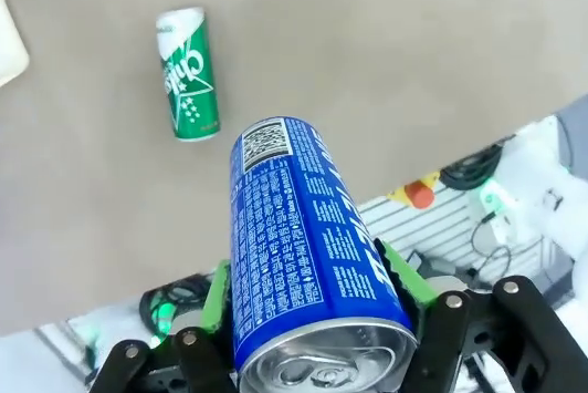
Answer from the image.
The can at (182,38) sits 36.8 cm from the camera.
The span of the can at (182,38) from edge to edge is 4.8 cm.
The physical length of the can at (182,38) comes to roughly 13.3 cm.
